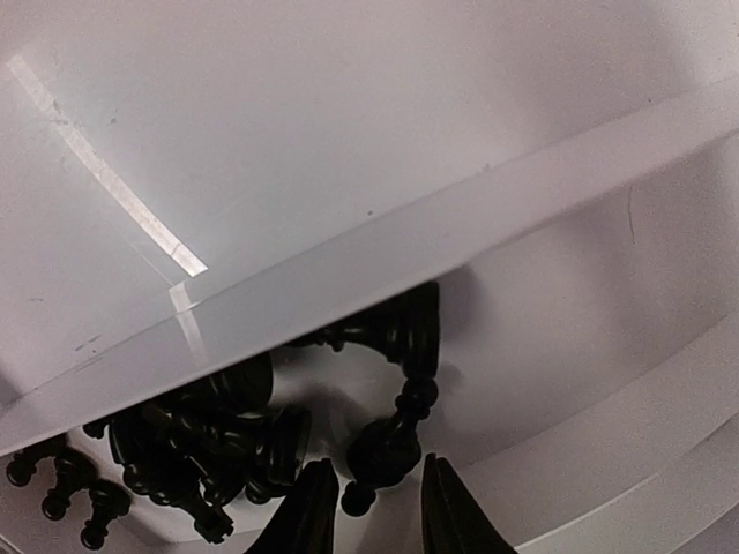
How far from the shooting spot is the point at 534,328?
0.088 metres

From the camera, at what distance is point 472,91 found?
6.7 centimetres

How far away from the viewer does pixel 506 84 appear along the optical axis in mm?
67

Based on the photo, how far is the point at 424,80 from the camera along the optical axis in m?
0.066

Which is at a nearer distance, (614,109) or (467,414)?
(614,109)

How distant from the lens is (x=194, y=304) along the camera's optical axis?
7.8cm

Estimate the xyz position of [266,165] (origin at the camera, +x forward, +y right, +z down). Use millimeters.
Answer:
(69, -19, -20)

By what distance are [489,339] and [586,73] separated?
0.064 m

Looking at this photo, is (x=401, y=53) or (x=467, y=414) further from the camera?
(x=467, y=414)

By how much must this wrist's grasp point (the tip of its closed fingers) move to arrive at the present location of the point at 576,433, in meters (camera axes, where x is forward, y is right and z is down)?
(0.005, 0.059, -0.006)

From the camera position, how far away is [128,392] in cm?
7.7

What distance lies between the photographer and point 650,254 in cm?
8.5

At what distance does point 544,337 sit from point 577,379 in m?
0.021

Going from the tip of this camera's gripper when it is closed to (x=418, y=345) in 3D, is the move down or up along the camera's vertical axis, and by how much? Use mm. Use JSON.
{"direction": "up", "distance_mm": 38}

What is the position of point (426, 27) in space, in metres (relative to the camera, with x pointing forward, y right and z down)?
(0.062, 0.010, -0.045)

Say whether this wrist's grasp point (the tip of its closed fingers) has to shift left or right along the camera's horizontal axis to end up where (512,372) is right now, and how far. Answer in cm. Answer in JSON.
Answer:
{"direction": "right", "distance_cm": 3.4}

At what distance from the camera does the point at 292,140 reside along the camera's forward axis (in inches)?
2.68

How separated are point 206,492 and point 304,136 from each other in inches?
3.62

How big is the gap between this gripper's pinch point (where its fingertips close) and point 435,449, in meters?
0.018

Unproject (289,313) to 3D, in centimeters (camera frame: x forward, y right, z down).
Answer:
(7.8, -1.7, 0.8)

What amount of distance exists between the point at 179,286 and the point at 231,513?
0.074 m

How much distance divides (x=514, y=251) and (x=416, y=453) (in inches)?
2.08

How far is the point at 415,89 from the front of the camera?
6.7cm

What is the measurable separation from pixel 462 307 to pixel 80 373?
9.8 cm
